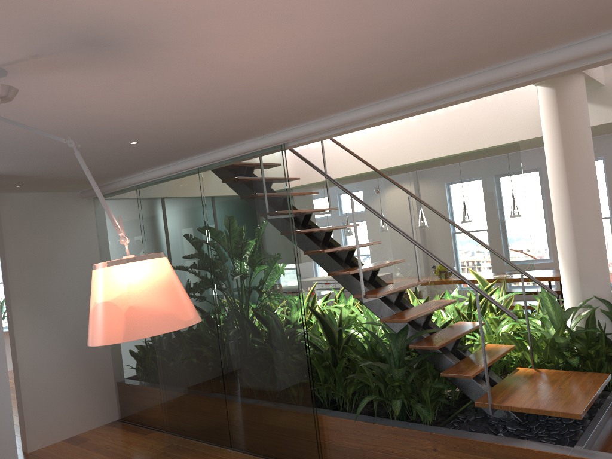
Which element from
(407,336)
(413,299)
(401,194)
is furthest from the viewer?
(401,194)

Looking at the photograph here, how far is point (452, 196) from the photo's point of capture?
5509mm

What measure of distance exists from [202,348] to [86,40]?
3127 millimetres

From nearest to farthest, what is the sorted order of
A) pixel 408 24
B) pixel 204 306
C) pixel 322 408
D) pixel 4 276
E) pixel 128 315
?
pixel 128 315 < pixel 408 24 < pixel 322 408 < pixel 204 306 < pixel 4 276

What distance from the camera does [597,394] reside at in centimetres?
308

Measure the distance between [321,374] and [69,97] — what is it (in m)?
2.63

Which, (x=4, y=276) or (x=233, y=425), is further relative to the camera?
(x=4, y=276)

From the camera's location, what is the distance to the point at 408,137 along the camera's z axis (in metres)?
5.62

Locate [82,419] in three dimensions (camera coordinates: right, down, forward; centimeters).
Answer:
(-216, 185, 514)

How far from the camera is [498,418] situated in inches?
130

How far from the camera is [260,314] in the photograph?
12.9 feet

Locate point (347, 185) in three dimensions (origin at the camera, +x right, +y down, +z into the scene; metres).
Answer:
(0.50, -0.53, 6.36)

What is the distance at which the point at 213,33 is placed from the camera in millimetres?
1779

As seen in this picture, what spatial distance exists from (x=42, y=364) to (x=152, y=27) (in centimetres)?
423

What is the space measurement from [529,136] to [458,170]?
0.82 m

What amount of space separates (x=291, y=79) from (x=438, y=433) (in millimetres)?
2213

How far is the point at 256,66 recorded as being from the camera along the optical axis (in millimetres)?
2163

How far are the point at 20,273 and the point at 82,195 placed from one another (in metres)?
0.95

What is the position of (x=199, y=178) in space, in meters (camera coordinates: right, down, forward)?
(-0.86, -0.41, 4.27)

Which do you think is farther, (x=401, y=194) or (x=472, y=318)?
(x=401, y=194)

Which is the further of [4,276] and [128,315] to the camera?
[4,276]

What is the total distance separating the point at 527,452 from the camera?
2794 millimetres

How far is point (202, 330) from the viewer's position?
14.4 feet
